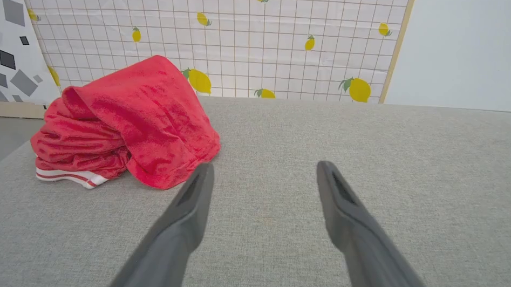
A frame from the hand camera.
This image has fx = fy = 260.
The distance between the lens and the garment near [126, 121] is 23.9 centimeters.
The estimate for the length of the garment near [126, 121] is 17.6 centimeters.
